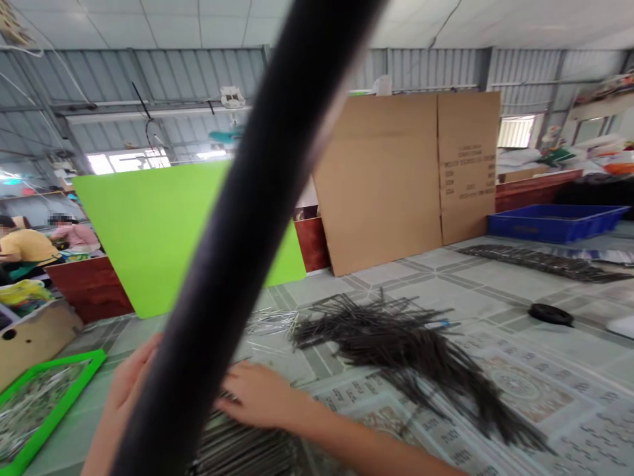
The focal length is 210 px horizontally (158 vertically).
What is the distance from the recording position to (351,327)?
21.00 inches

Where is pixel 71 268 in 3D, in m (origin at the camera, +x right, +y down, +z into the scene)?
(-0.771, 0.127, 0.511)

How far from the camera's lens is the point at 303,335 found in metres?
0.510

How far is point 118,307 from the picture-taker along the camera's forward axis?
0.614m

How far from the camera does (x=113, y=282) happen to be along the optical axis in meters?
0.578

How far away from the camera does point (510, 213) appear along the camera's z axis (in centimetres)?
125.6

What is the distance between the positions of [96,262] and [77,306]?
23.7cm

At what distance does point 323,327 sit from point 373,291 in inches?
10.36

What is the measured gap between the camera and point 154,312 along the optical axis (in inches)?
24.69

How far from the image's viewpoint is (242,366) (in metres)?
0.309

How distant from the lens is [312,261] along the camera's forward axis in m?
0.851

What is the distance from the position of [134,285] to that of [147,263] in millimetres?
111

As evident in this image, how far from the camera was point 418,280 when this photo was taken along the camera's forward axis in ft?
2.622

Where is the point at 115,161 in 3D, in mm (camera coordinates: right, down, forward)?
(-2906, -1487, 2491)

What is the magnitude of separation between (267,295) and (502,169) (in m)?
6.374

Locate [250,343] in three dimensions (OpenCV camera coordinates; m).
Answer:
(-0.166, 0.349, 0.491)

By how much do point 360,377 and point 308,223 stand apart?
583 mm
